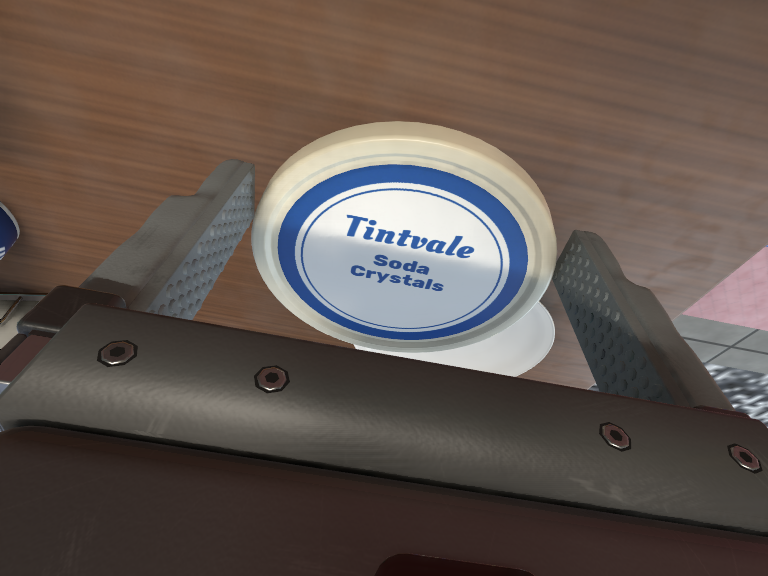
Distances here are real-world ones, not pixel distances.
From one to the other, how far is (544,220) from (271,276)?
0.101 meters

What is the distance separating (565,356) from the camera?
1.544 feet

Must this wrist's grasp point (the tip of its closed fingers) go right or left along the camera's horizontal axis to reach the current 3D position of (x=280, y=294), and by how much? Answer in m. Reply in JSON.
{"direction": "left", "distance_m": 0.052}

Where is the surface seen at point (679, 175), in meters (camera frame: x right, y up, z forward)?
(0.197, 0.075, 0.289)

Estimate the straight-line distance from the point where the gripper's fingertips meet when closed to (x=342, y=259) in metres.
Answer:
0.029

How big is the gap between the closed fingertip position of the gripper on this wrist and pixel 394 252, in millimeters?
12

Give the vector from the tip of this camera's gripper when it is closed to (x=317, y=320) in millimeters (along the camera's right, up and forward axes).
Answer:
(-39, -37, 39)

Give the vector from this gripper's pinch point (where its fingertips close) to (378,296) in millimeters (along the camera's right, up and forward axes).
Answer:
(-12, -26, 24)

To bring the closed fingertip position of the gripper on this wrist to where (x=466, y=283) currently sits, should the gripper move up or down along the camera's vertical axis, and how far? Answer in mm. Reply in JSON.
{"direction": "down", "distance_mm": 21}

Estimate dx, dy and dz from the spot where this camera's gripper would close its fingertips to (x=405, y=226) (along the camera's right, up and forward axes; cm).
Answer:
(-0.3, -0.2, -0.6)

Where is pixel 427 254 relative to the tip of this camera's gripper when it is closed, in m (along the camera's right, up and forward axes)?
(0.006, -0.011, 0.003)

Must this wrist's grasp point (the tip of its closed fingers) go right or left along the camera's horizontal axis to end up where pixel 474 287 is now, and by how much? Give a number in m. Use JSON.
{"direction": "right", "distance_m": 0.024}

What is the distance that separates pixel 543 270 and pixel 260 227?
100 mm

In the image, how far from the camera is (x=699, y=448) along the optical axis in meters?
0.065

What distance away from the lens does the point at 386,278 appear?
16.6cm

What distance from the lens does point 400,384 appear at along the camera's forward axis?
64 millimetres

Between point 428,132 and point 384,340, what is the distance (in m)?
0.103

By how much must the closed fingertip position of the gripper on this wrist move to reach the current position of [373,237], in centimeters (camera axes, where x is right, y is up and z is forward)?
(-1.3, -0.5, 0.0)

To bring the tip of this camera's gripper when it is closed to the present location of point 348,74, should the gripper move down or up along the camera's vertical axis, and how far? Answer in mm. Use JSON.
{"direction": "up", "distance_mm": 104}

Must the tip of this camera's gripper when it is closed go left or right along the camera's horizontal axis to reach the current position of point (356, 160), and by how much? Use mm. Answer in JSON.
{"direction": "left", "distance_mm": 18}
